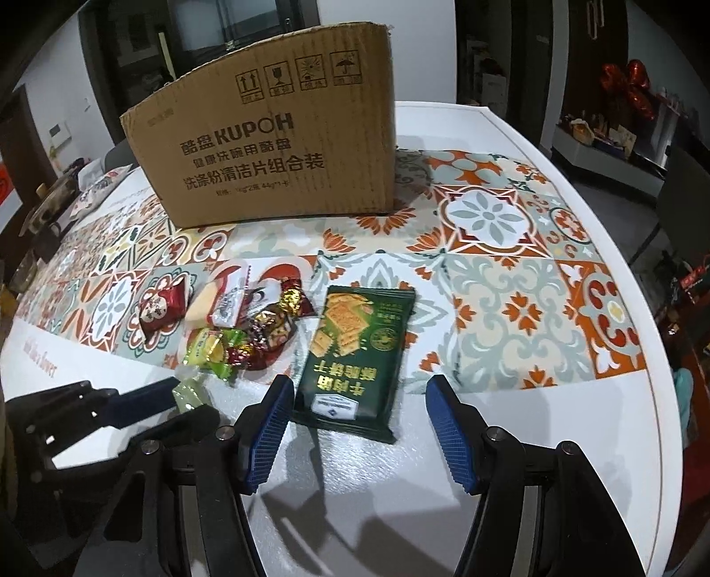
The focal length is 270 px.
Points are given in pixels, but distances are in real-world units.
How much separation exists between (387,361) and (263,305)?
0.269 ft

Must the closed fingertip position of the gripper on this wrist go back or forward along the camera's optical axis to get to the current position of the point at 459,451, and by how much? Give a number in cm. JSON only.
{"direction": "back", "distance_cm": 5.3}

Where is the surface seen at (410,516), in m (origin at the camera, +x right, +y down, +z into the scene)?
(0.023, 0.096, 0.096)

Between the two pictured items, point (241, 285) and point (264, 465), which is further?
point (241, 285)

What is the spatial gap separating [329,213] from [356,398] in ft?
0.51

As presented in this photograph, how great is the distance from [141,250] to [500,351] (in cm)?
36.9

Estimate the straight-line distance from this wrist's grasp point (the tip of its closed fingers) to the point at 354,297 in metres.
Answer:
0.05

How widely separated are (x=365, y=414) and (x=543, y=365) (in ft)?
0.34

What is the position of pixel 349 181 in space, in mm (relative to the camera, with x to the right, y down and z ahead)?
(-7, -91, 187)

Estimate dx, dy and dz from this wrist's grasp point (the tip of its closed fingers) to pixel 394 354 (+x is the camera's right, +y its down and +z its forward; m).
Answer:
(0.016, -0.012, 0.005)

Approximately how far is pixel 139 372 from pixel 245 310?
10.7cm

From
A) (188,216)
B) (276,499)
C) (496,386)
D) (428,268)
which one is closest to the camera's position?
(276,499)

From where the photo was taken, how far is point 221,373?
0.14 m

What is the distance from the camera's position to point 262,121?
14.7 centimetres

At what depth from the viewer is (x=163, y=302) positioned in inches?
6.35

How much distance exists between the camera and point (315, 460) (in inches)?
4.56

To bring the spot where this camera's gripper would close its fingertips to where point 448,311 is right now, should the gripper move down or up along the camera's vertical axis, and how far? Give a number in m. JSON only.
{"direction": "up", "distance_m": 0.033}

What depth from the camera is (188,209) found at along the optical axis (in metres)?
0.22

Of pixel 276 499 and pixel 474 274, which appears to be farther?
pixel 474 274

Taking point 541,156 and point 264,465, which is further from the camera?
point 541,156

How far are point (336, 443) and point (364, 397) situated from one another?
28 millimetres

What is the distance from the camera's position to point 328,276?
0.596ft

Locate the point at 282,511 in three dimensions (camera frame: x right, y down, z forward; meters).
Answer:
(-0.037, 0.099, 0.101)

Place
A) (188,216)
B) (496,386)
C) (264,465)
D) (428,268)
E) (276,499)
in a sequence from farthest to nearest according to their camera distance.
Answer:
(188,216) → (428,268) → (496,386) → (276,499) → (264,465)

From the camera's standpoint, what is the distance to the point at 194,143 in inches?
6.21

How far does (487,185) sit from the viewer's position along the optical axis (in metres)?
0.23

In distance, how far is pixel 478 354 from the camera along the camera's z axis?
138 millimetres
